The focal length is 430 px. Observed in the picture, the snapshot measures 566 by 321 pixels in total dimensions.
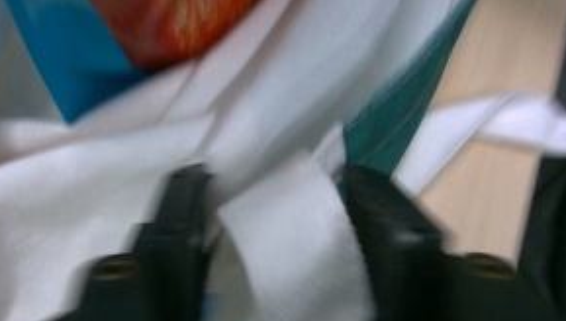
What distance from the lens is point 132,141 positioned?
0.343 feet

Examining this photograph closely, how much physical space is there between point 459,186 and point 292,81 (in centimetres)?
9.1

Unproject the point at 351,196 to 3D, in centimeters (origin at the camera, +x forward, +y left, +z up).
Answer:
(8.8, -1.4, -0.7)

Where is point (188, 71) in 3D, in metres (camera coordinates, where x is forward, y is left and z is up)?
(0.122, 0.027, 0.026)

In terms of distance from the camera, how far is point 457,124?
0.610 feet

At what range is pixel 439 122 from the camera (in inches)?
7.23

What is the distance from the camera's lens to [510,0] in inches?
8.67

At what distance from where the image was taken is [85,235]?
0.340ft

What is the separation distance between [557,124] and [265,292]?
0.579 feet

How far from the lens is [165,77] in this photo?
4.80 inches

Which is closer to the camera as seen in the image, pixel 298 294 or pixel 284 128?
pixel 298 294

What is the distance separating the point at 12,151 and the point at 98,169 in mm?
42

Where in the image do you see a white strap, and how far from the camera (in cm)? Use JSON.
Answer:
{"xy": [304, 276], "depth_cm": 7.9}

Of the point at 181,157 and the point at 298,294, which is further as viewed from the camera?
the point at 181,157

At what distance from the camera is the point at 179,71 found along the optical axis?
123 mm

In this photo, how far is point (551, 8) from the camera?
22.5cm

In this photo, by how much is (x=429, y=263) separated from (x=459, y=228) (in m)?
0.109

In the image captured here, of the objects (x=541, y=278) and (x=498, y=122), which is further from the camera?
(x=541, y=278)
